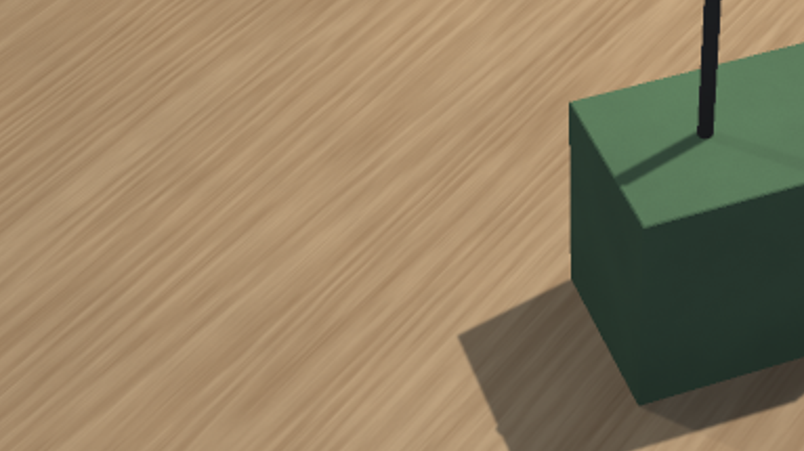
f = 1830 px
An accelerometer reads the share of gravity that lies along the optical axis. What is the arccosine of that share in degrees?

46

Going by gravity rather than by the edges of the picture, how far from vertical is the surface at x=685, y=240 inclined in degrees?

0

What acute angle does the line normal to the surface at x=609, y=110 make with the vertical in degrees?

0

